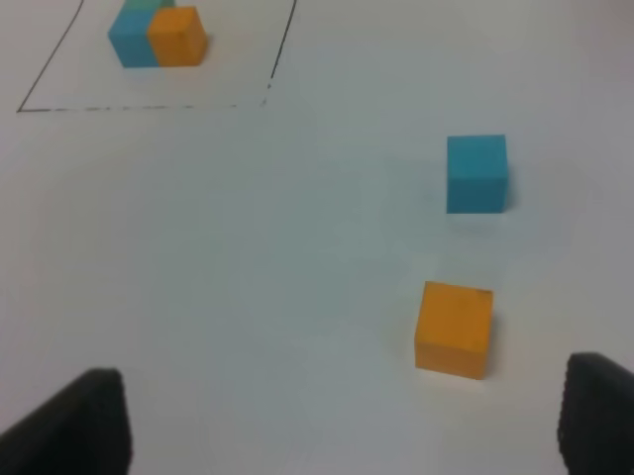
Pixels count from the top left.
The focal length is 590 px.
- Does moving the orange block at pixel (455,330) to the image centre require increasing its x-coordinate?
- No.
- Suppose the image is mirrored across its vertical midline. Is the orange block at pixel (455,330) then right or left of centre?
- Left.
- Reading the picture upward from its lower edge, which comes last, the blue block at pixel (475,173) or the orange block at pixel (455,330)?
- The blue block.
